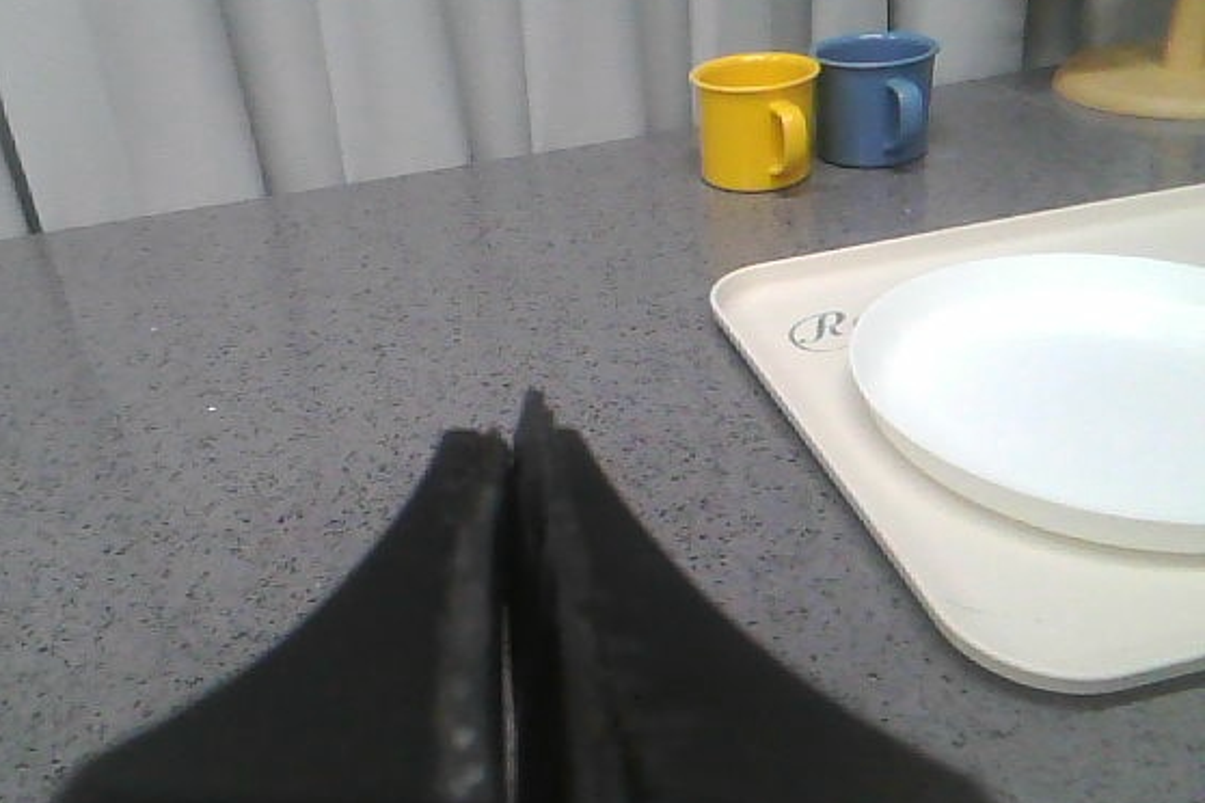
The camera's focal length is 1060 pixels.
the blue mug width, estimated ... 64 mm
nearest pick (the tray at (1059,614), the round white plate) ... The tray
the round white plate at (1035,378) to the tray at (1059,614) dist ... 128 mm
